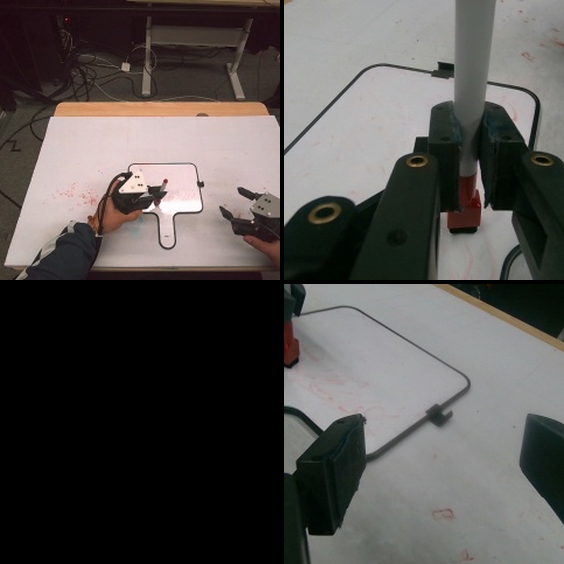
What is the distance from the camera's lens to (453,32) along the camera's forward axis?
288 millimetres

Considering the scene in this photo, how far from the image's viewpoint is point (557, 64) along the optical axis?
0.227 meters

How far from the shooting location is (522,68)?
0.228 meters

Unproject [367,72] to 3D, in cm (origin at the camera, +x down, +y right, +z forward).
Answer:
(-6.2, -5.2, 24.3)

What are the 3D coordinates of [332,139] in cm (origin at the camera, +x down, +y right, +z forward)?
(0.0, -6.5, 18.9)

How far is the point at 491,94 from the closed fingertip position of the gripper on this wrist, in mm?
109

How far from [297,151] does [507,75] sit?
7.10 inches

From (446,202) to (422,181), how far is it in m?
0.021

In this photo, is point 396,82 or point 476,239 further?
point 396,82

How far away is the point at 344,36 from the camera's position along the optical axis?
302mm

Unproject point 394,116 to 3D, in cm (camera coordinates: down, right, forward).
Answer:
(-1.8, -2.2, 19.9)

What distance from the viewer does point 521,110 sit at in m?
0.186

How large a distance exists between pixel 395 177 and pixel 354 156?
114 millimetres

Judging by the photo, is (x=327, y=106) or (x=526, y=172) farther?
(x=327, y=106)

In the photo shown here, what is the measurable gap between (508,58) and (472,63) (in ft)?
0.602

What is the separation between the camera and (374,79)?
0.234 m

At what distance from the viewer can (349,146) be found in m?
0.183

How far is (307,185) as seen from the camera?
0.165 meters

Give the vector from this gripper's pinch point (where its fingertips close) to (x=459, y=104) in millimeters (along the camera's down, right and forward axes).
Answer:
(-8, -5, -21)

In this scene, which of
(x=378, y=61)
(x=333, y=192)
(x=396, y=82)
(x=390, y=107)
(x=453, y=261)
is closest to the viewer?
(x=453, y=261)

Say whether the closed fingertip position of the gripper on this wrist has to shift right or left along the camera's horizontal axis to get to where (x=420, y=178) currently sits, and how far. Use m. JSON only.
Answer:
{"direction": "left", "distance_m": 0.017}

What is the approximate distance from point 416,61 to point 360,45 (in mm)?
72

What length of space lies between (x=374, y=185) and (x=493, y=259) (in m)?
0.080

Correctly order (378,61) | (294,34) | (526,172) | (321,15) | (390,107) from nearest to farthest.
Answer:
1. (526,172)
2. (390,107)
3. (378,61)
4. (294,34)
5. (321,15)

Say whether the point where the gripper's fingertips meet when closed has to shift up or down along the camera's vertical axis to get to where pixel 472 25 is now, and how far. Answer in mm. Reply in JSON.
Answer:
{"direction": "up", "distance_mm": 29}

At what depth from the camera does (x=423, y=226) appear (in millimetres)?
51
